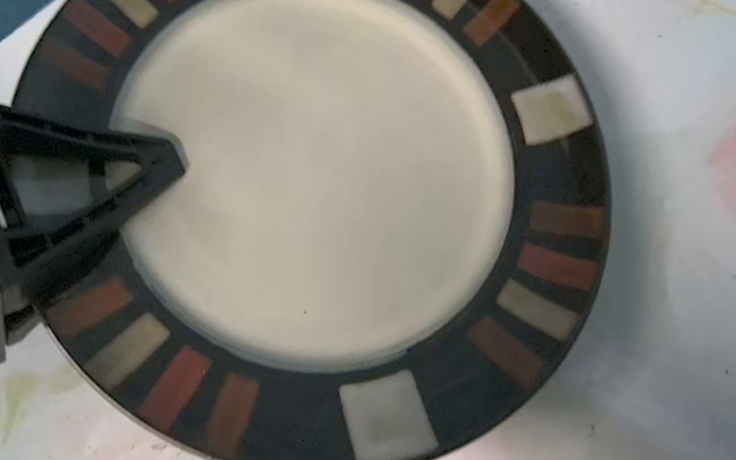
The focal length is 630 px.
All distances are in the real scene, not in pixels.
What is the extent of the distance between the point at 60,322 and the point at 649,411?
8.40 inches

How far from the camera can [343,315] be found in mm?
229

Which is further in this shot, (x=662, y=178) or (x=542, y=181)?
(x=662, y=178)

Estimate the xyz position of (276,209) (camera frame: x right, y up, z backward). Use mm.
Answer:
(-37, 8, -243)

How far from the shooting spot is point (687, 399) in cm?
25.3

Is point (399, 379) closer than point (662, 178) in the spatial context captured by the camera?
Yes

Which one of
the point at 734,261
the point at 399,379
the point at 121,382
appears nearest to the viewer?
the point at 121,382

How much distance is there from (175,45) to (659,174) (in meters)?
0.22

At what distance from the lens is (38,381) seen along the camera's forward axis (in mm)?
295

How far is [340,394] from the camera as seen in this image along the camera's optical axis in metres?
0.21

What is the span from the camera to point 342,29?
10.83 inches

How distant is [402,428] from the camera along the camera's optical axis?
206mm

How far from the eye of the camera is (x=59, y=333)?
7.67 inches

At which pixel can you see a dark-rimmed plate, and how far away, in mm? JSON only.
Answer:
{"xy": [316, 184], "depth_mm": 249}

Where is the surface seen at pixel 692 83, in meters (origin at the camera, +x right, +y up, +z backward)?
(0.151, 0.066, -0.311)

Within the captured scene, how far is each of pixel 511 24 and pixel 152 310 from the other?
18.5cm

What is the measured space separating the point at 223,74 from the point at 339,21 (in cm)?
5.8

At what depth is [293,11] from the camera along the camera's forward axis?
27.4 centimetres
